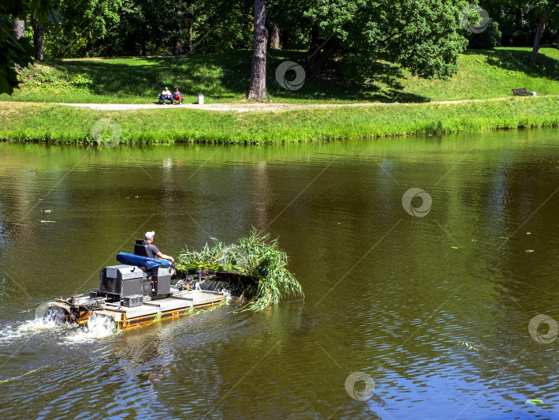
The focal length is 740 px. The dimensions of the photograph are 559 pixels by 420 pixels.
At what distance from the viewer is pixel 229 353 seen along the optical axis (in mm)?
13527

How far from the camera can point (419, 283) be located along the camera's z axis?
17847 millimetres

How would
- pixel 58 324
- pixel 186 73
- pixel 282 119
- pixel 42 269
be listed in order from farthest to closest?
pixel 186 73 > pixel 282 119 > pixel 42 269 > pixel 58 324

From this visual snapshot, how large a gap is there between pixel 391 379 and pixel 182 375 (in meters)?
3.55

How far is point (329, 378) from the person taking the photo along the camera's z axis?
12569 millimetres

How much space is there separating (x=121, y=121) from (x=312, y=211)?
2162 cm

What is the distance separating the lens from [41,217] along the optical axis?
80.8 ft

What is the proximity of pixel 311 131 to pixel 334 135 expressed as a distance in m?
1.67

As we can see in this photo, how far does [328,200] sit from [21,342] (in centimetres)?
1574

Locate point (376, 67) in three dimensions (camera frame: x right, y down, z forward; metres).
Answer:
(7.72, -11.33, 59.18)

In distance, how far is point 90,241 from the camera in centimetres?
2143

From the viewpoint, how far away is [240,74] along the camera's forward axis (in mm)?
58225

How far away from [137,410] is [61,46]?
238 feet

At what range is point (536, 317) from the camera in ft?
50.6

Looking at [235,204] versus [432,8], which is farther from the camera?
[432,8]

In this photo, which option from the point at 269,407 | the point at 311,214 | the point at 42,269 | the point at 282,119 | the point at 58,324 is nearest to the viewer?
the point at 269,407

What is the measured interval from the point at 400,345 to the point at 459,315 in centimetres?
223

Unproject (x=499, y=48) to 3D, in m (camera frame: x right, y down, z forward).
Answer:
(22.40, -16.42, 75.74)

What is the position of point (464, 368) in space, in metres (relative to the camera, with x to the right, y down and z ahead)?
(3.25, 2.77, 13.03)

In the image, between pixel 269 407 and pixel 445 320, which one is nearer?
pixel 269 407

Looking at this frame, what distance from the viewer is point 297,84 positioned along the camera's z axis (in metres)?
58.4

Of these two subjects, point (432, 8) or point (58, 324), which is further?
point (432, 8)

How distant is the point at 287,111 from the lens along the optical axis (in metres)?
47.3
